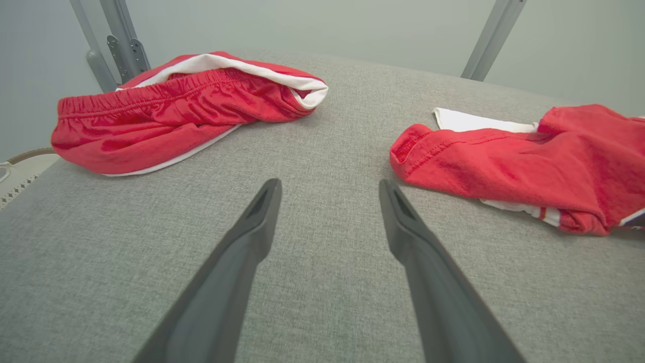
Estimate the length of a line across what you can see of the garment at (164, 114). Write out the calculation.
Actual span ≈ 20.7 cm
Endpoints: (58, 153), (291, 68)
Span in pixels = √((291 − 58)² + (153 − 68)²) = 248 px
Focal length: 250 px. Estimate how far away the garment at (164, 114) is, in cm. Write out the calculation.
Distance = focal length × actual span / span in pixels = 250 × 20.7 / 248 = 20.9 cm
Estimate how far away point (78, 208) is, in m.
0.169
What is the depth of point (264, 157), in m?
0.213
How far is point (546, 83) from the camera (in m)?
0.690
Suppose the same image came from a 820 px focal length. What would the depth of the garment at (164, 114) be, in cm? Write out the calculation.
Distance = focal length × actual span / span in pixels = 820 × 20.7 / 248 = 68.4 cm
